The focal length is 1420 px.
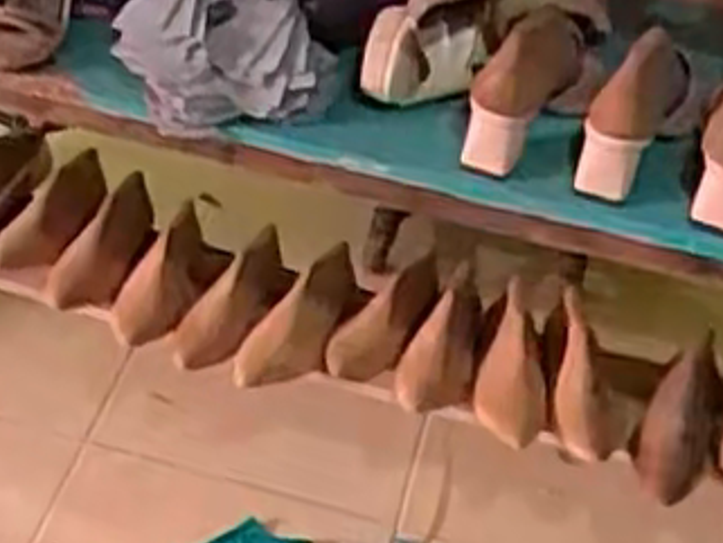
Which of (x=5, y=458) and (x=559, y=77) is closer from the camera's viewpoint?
(x=559, y=77)

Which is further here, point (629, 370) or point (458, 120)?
point (629, 370)

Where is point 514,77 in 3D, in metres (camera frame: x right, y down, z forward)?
(0.142, -0.180, 1.328)

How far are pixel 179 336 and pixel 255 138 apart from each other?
1.416 feet

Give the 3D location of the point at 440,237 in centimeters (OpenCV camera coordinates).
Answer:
(11.3, -4.9, 205.4)

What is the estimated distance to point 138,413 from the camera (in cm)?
188.5

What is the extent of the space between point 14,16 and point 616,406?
0.79 metres

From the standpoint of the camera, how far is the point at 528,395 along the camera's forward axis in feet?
5.43

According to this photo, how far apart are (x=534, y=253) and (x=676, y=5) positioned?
1.868 ft

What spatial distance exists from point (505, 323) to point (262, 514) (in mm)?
390

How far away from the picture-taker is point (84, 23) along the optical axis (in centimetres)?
139.0

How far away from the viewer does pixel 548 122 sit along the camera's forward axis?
53.75 inches

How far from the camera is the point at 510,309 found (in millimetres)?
1736

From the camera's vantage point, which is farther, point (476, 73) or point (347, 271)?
point (347, 271)

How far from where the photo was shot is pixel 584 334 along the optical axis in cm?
168.6

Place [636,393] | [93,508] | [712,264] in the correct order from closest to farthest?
[712,264] < [636,393] < [93,508]

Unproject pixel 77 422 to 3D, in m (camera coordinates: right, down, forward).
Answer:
(-0.376, 0.200, 1.865)

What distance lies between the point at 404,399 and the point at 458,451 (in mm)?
315

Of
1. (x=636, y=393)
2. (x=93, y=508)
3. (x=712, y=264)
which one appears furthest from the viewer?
(x=93, y=508)

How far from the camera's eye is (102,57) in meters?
1.33

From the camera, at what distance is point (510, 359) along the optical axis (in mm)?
1685

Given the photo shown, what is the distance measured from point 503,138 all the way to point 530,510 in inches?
27.96

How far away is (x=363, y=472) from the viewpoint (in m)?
1.84
